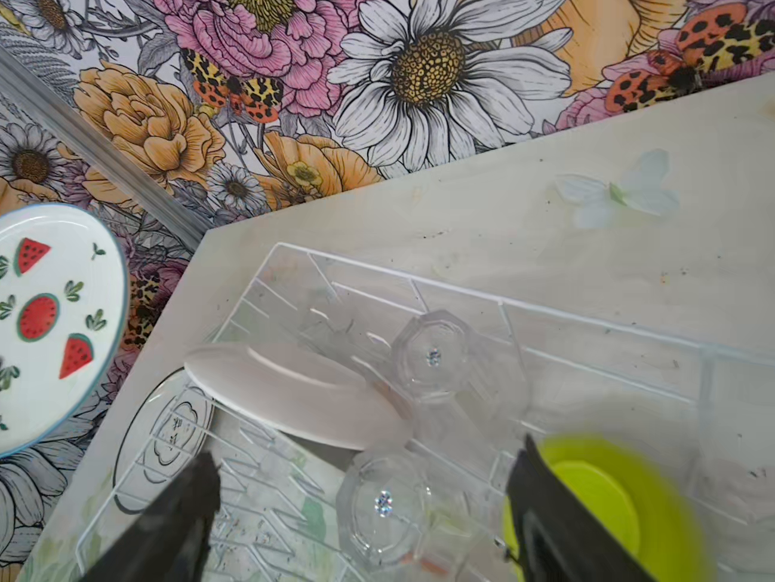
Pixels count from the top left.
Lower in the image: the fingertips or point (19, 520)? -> Point (19, 520).
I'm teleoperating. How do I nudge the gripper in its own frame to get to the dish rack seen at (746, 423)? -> 25.6 centimetres right, 13.0 centimetres down, 12.2 centimetres forward.
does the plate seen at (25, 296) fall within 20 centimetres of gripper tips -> Nope.
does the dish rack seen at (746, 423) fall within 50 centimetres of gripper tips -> Yep.
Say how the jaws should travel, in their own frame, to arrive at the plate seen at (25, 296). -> 30.3 centimetres left, 11.5 centimetres down, 24.8 centimetres forward.
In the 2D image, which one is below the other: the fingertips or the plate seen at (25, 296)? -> The fingertips.
